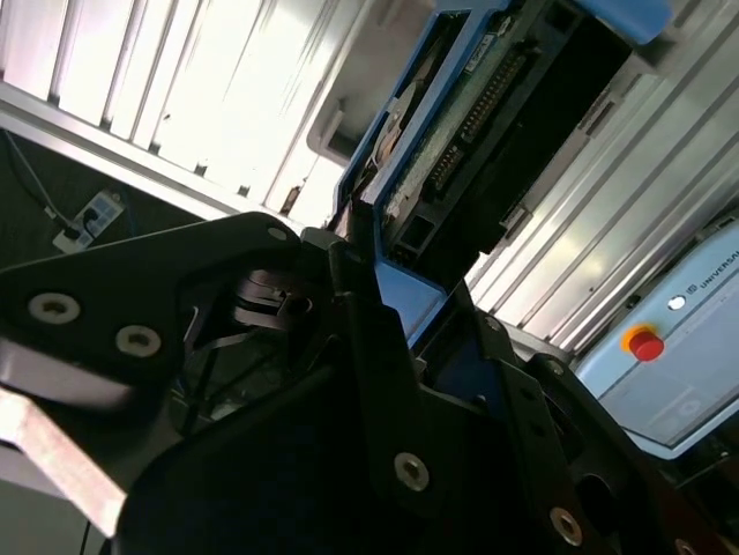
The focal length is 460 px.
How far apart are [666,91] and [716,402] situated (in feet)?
1.22

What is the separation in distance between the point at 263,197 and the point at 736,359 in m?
0.53

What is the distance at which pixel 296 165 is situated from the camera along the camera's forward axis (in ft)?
1.30

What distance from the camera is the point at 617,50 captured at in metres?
0.11

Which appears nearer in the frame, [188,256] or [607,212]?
[188,256]

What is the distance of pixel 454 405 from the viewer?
0.09 m

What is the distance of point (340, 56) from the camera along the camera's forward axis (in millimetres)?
352

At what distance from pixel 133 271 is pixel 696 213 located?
0.51 metres

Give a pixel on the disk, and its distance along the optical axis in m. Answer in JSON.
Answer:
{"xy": [485, 111], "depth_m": 0.118}

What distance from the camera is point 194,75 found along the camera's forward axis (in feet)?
1.16

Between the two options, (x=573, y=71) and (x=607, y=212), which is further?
(x=607, y=212)

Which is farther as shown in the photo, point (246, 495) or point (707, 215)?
point (707, 215)

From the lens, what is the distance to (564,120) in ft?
0.37

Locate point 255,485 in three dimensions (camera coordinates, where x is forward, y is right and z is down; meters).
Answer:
(0.062, -0.015, 0.029)

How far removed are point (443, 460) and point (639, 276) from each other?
0.48 meters

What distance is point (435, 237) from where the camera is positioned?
13.1 cm

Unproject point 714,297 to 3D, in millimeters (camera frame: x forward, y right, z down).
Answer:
(448, 343, 23)

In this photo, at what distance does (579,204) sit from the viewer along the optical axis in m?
0.43
